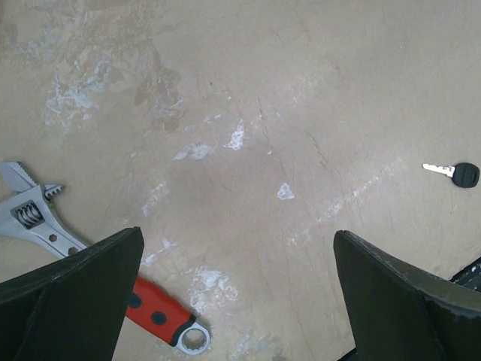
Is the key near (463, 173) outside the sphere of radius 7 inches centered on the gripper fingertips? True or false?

True

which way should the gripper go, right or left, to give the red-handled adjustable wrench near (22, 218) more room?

right

